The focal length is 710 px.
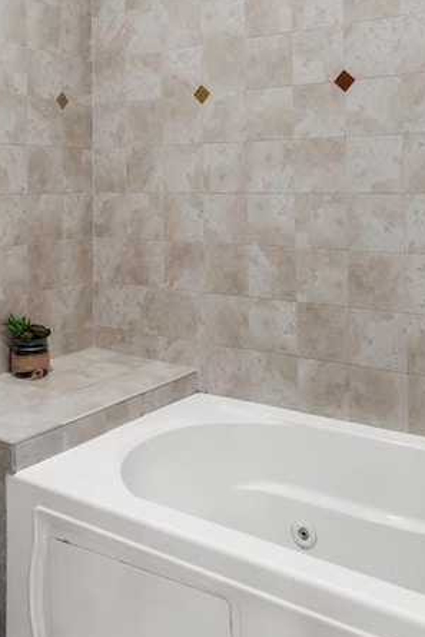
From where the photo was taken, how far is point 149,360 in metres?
2.74

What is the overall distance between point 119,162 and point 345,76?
957 mm

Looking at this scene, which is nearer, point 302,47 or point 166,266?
point 302,47

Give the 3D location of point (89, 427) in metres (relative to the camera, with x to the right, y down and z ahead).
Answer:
(-0.36, 0.30, 2.13)

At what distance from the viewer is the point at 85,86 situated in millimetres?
2696

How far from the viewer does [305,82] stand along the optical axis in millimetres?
2223

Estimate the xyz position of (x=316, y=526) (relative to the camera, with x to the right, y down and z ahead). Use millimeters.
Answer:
(304, 598, 2278)

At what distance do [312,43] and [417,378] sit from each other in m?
1.08

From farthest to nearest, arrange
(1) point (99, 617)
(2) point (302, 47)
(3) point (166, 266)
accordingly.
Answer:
(3) point (166, 266) → (2) point (302, 47) → (1) point (99, 617)

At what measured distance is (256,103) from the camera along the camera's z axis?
7.63 feet

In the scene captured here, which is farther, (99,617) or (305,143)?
(305,143)

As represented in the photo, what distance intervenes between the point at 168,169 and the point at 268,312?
0.64m

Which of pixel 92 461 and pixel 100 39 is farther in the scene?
pixel 100 39

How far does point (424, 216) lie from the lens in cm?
210

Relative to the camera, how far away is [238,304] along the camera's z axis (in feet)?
8.19

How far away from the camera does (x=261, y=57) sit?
229cm

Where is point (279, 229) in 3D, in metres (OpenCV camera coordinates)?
(0.22, -0.30, 2.35)

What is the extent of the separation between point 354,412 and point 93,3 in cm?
181

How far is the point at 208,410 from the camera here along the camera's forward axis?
2445mm

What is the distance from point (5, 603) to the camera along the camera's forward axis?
2001mm

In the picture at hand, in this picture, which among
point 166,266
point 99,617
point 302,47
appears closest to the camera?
point 99,617

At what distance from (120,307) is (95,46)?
1.04 meters

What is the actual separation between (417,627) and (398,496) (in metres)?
0.86
